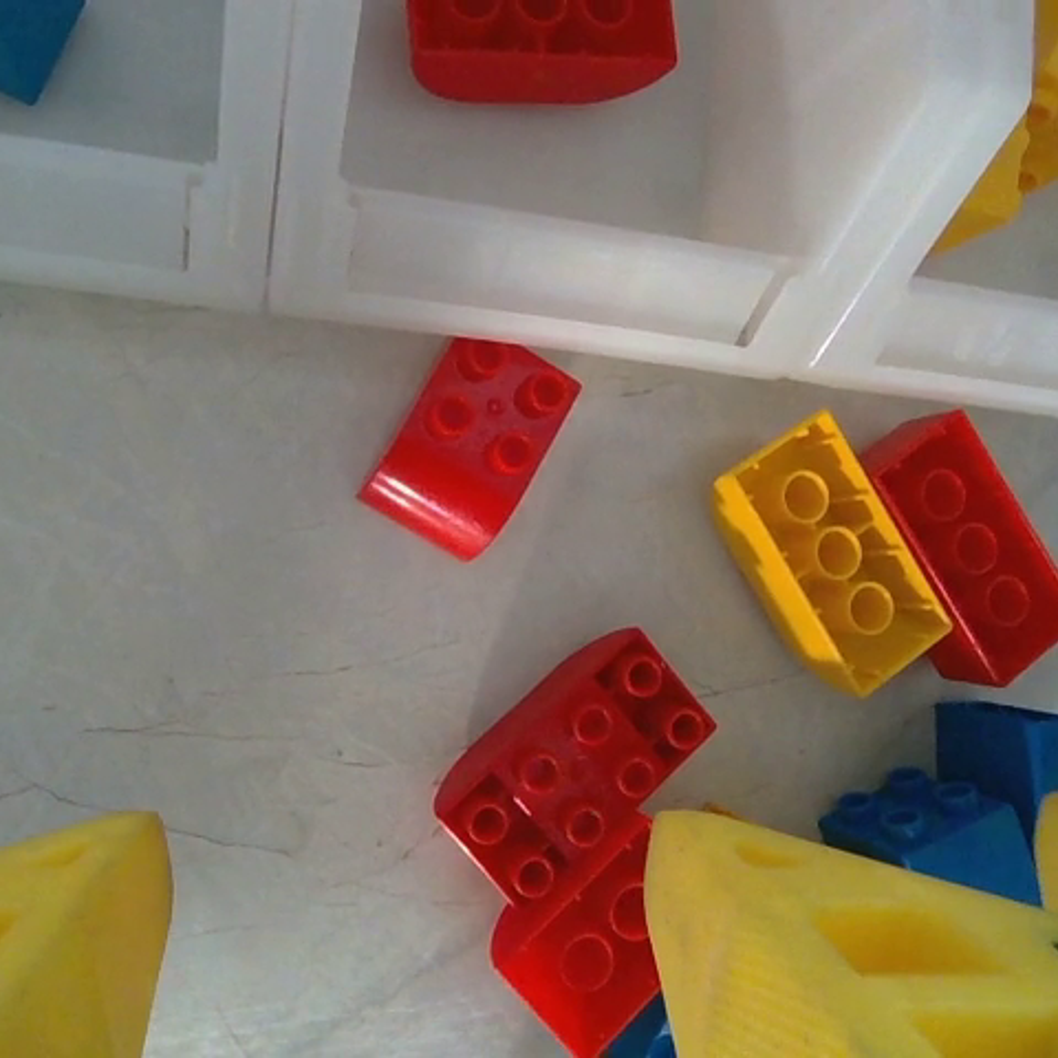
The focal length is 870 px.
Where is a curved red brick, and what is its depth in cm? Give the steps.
Position in the image: (472, 446)
Edge pixels: (416, 534), (526, 351)
Size in pixels = sqrt((526 - 416)^2 + (534 - 351)^2) = 214 px
Physical size: about 4.9 cm
Depth = focal length * physical size / size in pixels = 870 * 4.9 / 214 = 19.9 cm
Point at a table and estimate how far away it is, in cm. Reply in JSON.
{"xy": [40, 552], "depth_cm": 19.6}
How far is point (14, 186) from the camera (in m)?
0.157
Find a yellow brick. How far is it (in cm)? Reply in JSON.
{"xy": [829, 552], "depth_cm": 21.3}
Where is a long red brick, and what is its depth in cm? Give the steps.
Position in the image: (973, 545)
Edge pixels: (887, 434), (1026, 667)
Size in pixels = sqrt((1026 - 887)^2 + (667 - 434)^2) = 271 px
Physical size: about 6.8 cm
Depth = focal length * physical size / size in pixels = 870 * 6.8 / 271 = 21.8 cm
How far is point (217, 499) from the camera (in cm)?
20.3
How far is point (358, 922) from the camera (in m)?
0.205
